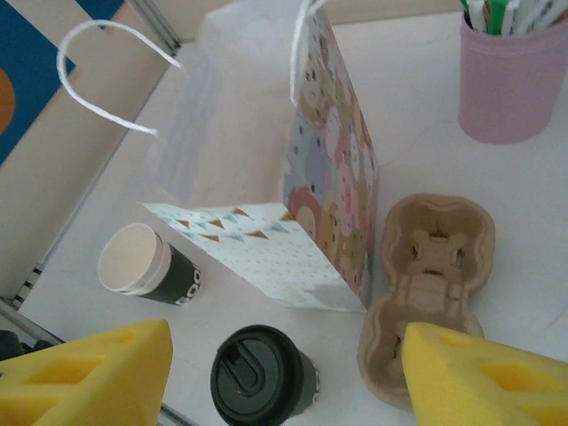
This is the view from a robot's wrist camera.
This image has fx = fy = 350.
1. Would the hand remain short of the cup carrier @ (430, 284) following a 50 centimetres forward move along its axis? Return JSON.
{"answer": false}
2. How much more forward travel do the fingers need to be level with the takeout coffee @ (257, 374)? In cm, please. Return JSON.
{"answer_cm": 13.4}
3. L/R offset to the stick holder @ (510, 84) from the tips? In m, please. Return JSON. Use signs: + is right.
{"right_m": 0.233}
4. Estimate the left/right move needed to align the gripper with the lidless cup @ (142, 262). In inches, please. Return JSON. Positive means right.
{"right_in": -6.6}
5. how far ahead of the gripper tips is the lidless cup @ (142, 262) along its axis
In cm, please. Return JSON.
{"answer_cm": 26.6}
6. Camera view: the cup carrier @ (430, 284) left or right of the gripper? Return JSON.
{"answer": "right"}
